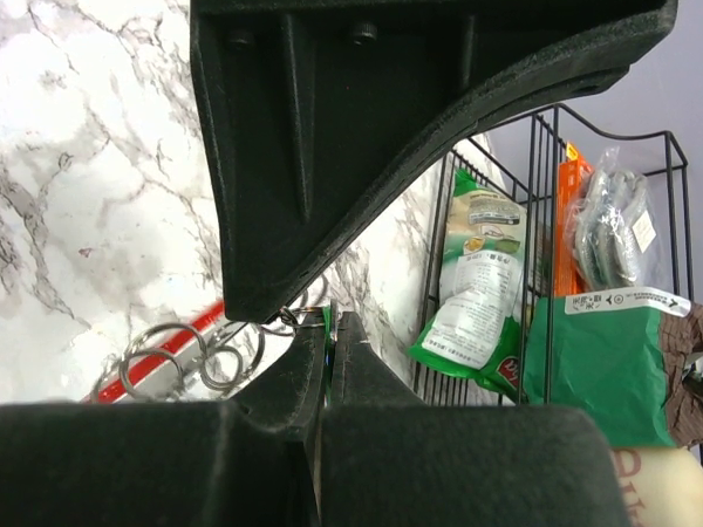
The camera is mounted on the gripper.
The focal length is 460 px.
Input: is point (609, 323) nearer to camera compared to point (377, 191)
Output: No
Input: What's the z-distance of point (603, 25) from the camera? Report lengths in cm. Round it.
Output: 8
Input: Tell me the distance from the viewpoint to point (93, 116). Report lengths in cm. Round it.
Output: 35
